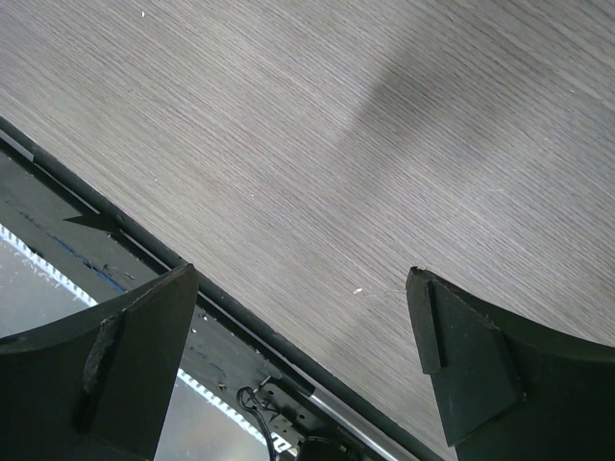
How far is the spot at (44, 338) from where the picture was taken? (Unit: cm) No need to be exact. Estimated at 7 centimetres.
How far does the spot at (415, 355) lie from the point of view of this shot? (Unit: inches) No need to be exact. Maybe 12 inches.
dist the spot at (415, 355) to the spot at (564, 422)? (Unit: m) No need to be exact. I'd say 0.26 metres.
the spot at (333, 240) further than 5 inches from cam Yes.
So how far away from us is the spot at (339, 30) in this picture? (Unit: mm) Somewhere near 217 millimetres.
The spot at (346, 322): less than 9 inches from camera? No.
